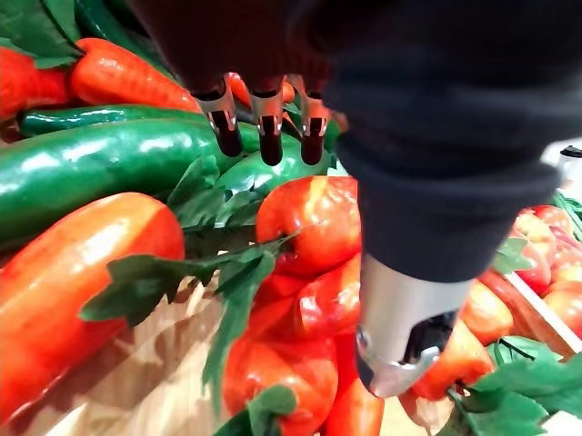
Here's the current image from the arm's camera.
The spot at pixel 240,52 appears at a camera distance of 0.067 metres.
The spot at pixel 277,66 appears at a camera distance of 0.069 metres.
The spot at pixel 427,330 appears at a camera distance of 0.069 metres.
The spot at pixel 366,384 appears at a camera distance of 0.082 metres.
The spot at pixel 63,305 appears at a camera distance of 0.086 metres.
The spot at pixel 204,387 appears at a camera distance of 0.125 metres.
